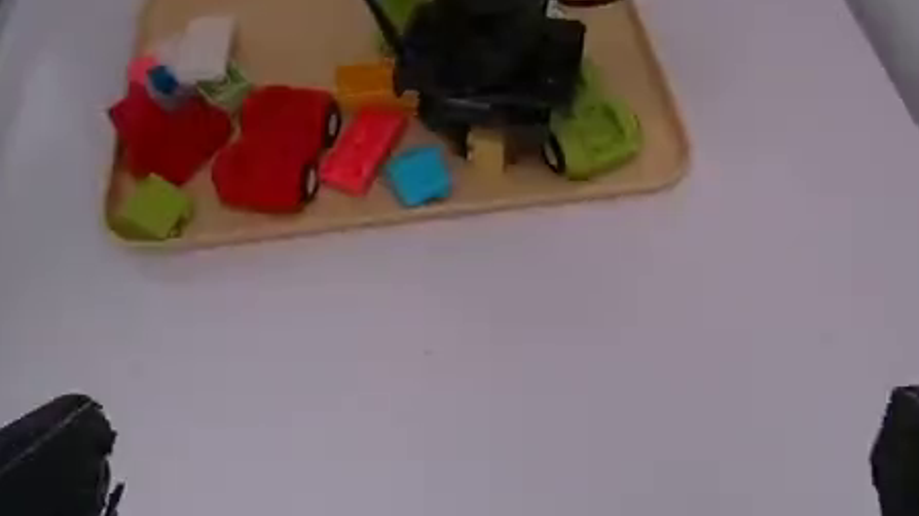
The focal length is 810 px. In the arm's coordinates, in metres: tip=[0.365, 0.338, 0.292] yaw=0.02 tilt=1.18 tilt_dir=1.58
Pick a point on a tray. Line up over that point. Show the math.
Tray: at (473, 208)
Where the gripper would land: below the image
Error right in the image ≈ -0.013 m
Error up in the image ≈ 0.269 m
Image right, in the arm's axes = (cos(yaw), sin(yaw)) = (cos(0.02), sin(0.02)) = (1.000, 0.020)
Image up, in the arm's axes = (-sin(yaw), cos(yaw)) = (-0.020, 1.000)
Move = error right × image right + error up × image up = -0.013 × (1.000, 0.020) + 0.269 × (-0.020, 1.000) = (-0.018, 0.269) m
Target = tip + move = (0.365, 0.338) + (-0.018, 0.269) = (0.347, 0.607) m
Distance to move = √((-0.018)² + 0.269²) = 0.270 m
Lined up before the move (within 0.02 m)? 0.270 ≥ 0.02, so no
